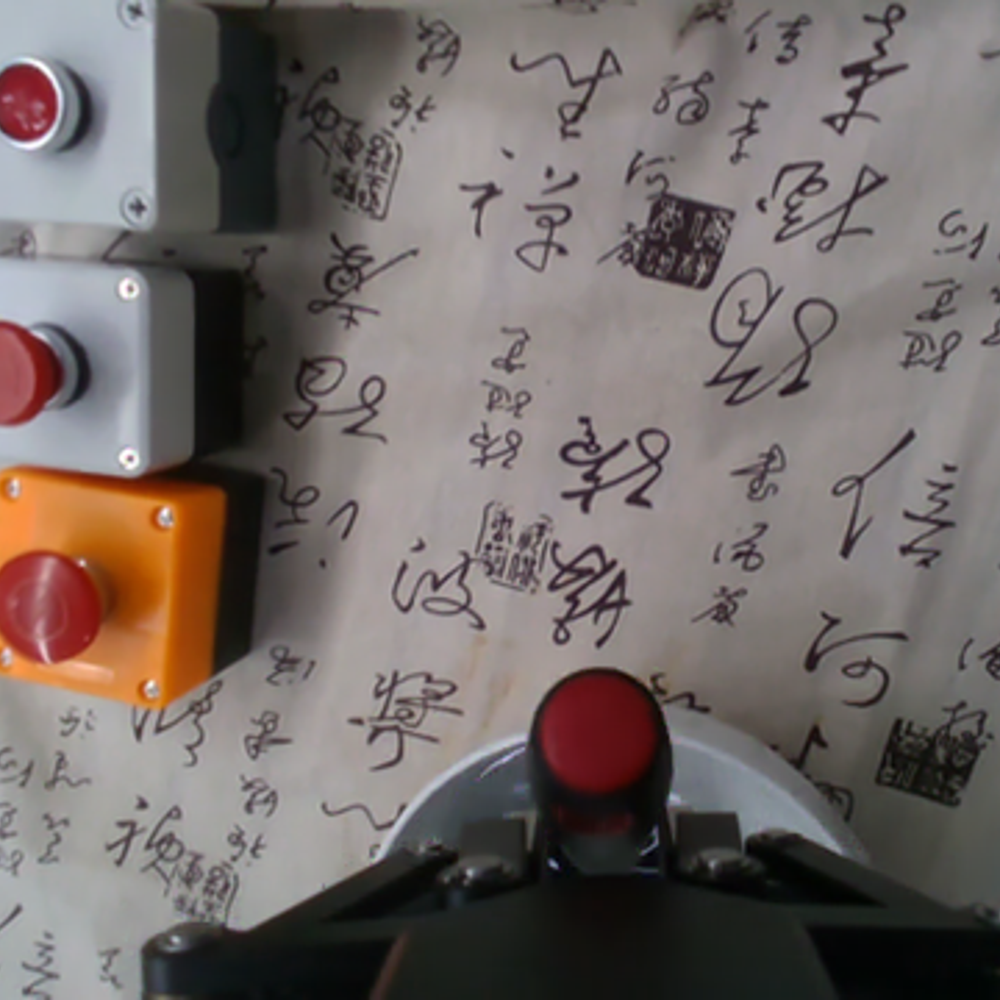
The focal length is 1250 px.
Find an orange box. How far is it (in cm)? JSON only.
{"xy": [123, 556], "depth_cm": 44.5}
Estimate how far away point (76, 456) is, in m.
0.44
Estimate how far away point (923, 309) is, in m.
0.43
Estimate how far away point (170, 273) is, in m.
0.44
